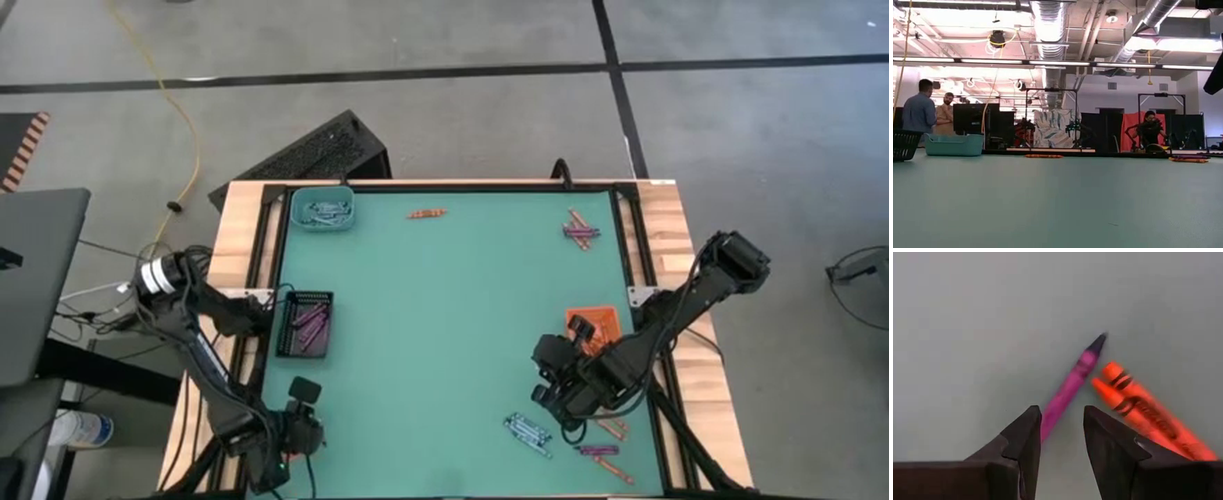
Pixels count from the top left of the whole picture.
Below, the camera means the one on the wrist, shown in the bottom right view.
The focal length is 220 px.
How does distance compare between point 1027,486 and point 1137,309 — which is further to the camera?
point 1137,309

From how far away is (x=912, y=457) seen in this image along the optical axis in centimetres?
11.1

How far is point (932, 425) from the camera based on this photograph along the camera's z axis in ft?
0.361

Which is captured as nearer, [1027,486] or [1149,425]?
[1027,486]

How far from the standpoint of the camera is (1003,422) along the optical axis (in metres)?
0.113

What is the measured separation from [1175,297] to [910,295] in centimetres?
13.3

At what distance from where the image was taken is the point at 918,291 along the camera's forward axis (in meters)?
0.108

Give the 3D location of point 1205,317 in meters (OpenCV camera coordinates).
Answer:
(0.071, -0.028, 0.113)

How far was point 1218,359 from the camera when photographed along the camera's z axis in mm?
114

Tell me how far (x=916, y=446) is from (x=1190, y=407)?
141 millimetres

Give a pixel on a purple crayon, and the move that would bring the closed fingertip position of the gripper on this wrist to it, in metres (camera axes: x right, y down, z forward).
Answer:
(1073, 383), offset (0.006, -0.017, 0.002)

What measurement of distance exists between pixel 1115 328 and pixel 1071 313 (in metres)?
0.023

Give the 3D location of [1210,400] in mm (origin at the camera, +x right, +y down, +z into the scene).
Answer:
(75, 12, 115)

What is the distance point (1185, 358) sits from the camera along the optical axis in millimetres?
112

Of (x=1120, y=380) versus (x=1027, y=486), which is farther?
(x=1120, y=380)

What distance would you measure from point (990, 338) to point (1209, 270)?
11.2 centimetres

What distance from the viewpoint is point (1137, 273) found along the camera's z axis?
11.3cm

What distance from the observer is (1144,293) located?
0.370 feet
